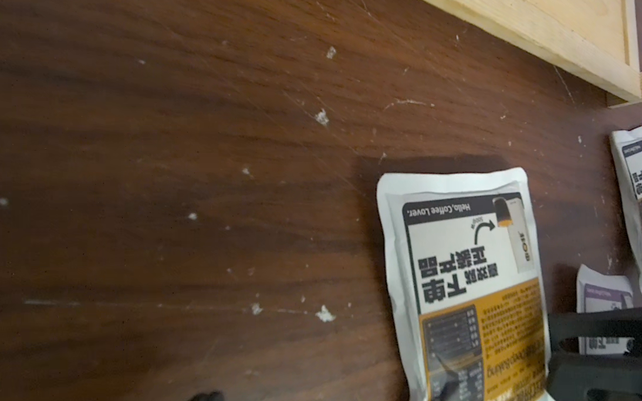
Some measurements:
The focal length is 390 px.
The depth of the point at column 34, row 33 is 110 millimetres.
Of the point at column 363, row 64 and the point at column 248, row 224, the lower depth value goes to the point at column 248, row 224.
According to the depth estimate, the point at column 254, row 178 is 134 millimetres from the camera.
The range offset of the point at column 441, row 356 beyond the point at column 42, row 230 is 42 millimetres.
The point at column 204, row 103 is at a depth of 128 millimetres.
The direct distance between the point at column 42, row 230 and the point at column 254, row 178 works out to 51 millimetres.
